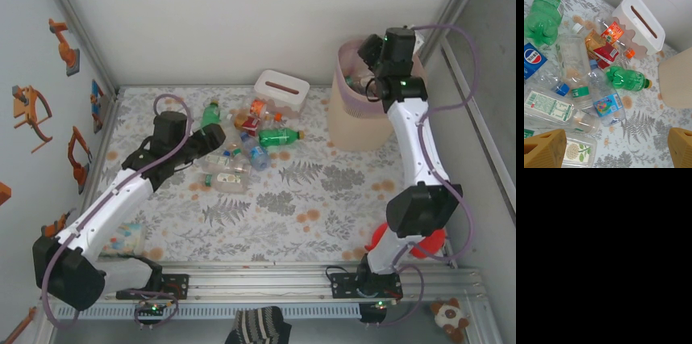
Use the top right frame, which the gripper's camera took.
i need the depth for the spot at pixel (567, 63)
I need it in cm.
About 29.1 cm.
how far is the spot at pixel (637, 152) from the Pepsi bottle near (526, 64) in real life
I need it in cm.
Roughly 36.1 cm in a straight line.
What depth does the camera see the Pepsi bottle near (526, 64) at, in cm?
About 23.7 cm.
